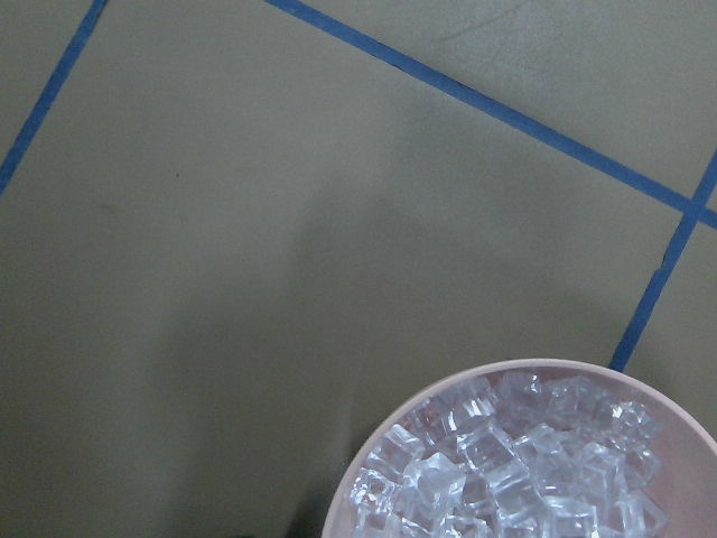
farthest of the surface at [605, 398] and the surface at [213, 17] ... The surface at [213, 17].
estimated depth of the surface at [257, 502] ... 32.7 cm.
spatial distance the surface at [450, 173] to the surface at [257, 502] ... 24.3 cm.
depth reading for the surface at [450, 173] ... 33.4 cm.
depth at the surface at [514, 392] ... 27.6 cm.
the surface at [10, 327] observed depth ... 33.1 cm.
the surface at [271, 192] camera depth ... 33.3 cm.
